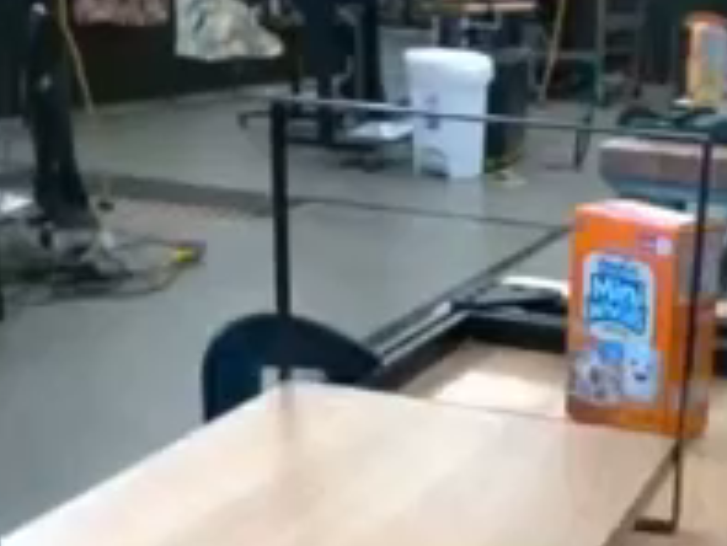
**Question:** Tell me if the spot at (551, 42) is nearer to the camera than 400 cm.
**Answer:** No

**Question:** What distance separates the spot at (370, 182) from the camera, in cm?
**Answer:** Approximately 582.8 cm

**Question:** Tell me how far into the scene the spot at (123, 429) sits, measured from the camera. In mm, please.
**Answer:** Approximately 3127 mm

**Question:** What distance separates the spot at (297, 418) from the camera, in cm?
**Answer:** Approximately 55.9 cm

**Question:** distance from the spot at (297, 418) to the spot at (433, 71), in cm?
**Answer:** Approximately 485.0 cm

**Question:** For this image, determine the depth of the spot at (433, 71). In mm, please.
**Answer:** Approximately 5310 mm

